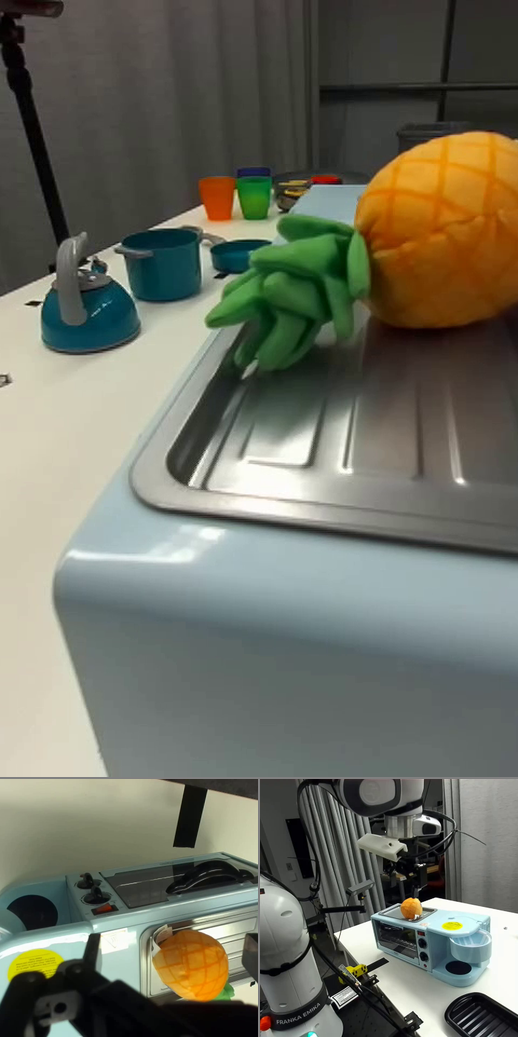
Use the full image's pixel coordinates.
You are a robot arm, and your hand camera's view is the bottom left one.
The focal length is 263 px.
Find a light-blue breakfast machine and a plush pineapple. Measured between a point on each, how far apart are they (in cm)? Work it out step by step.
Light-blue breakfast machine: pixel (115, 922), depth: about 31.1 cm
Plush pineapple: pixel (191, 965), depth: about 30.4 cm
Gap in the image plane: about 10.0 cm
Depth gap = 31.1 - 30.4 = 0.7 cm
Total distance = sqrt(gap in the image plane^2 + depth gap^2) = sqrt(10.0^2 + 0.7^2) = 10.0 cm
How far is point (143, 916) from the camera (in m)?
0.319
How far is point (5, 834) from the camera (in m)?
0.428
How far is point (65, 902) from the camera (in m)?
0.480
